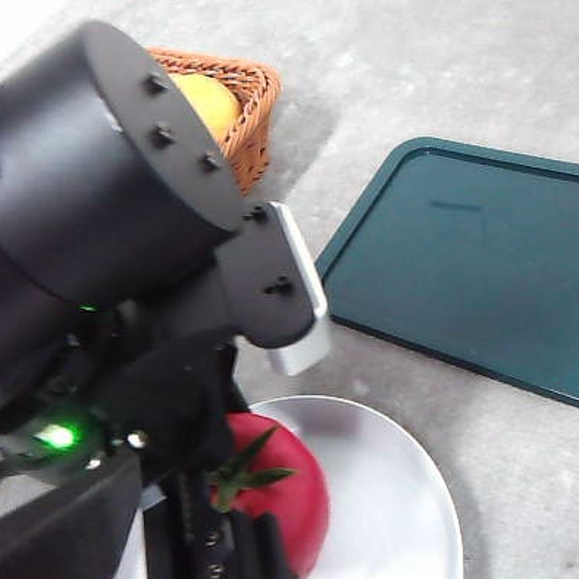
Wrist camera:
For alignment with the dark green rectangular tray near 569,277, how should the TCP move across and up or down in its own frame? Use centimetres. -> Right 11.0 cm / down 4.9 cm.
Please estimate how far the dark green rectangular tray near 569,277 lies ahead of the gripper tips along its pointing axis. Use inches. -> 10.5 in.
